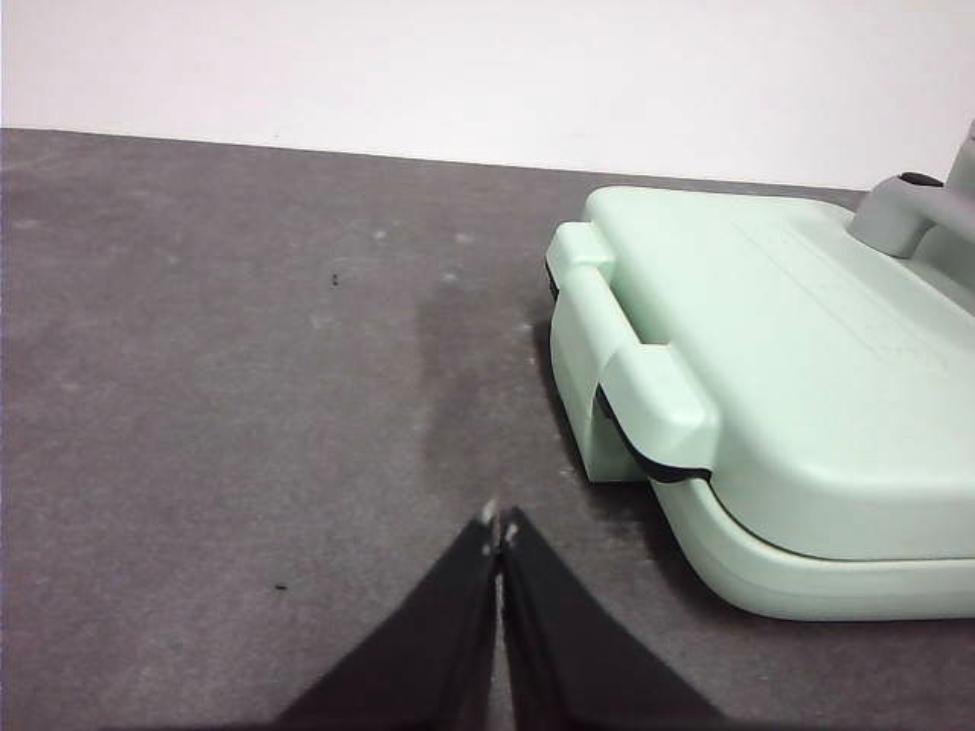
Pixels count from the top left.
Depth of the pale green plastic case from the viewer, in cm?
around 24.1 cm
